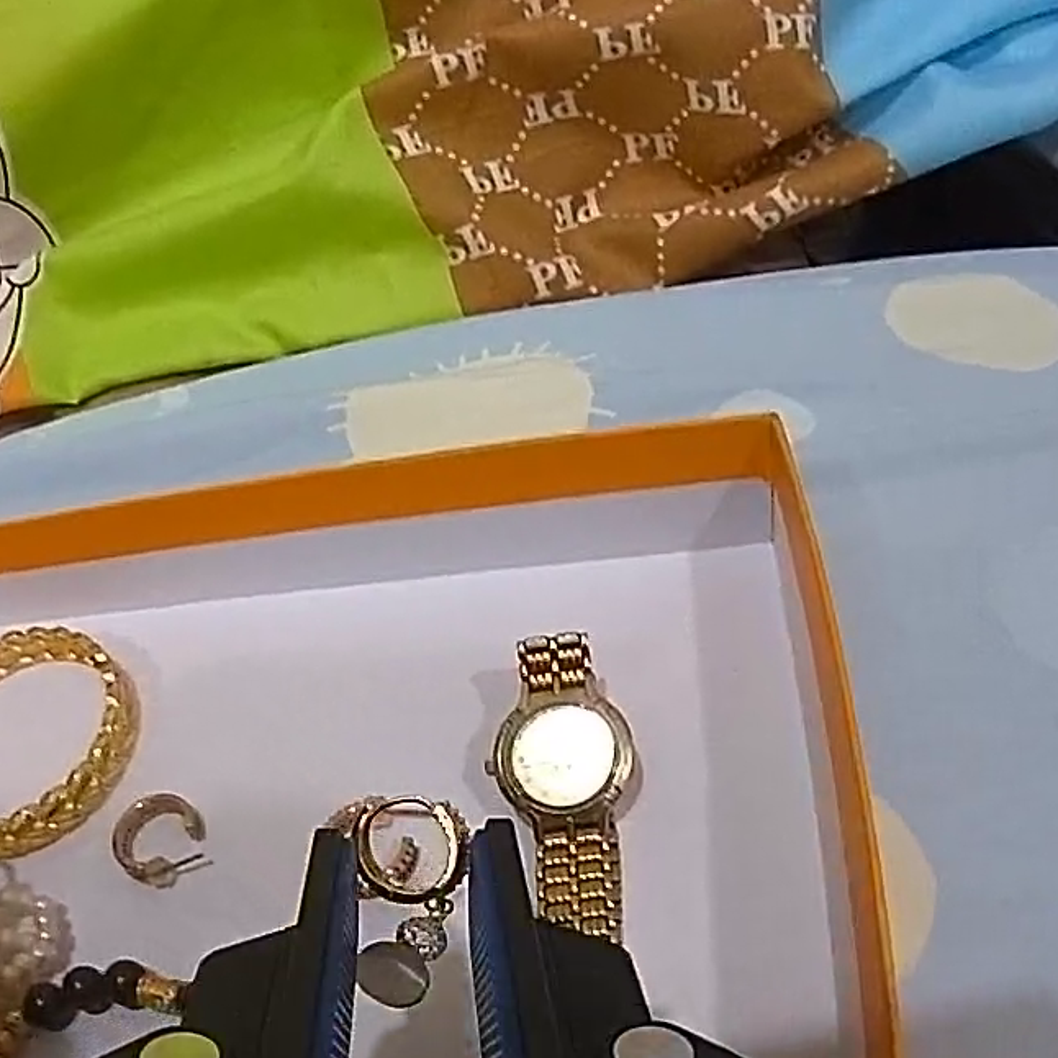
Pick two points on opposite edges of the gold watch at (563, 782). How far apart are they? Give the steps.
True size ≈ 2.2 cm
Edges: (492, 777), (627, 788)
Size in the image = √((627 - 492)² + (788 - 777)²) = 135 px
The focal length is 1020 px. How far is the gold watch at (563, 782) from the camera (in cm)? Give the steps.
Depth = focal length × true size / size in the image = 1020 × 2.2 / 135 = 16.6 cm
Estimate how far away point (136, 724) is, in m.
0.201
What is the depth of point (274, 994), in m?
0.088
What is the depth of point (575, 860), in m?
0.153
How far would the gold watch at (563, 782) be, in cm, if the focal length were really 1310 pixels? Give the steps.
Depth = focal length × true size / size in the image = 1310 × 2.2 / 135 = 21.3 cm
